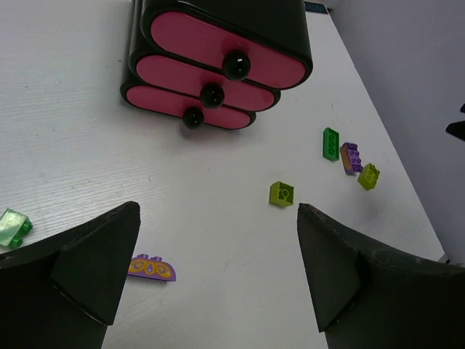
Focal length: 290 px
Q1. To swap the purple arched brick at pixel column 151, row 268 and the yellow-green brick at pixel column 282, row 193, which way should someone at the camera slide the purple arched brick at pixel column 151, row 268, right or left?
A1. right

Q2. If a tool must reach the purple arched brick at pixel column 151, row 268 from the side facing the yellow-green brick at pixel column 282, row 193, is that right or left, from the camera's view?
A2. right

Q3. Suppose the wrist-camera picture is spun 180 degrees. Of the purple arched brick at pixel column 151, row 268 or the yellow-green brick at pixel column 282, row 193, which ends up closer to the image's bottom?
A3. the yellow-green brick

